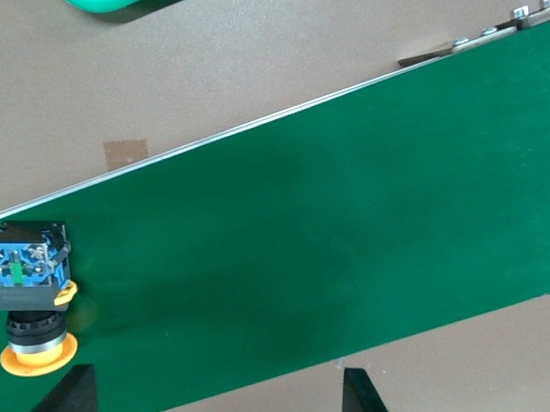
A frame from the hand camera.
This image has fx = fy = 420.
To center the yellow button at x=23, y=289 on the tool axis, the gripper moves 11 centimeters to the left and 2 centimeters up.
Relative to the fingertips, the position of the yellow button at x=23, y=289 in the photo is higher.
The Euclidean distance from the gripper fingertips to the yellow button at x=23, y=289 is 12 centimeters.
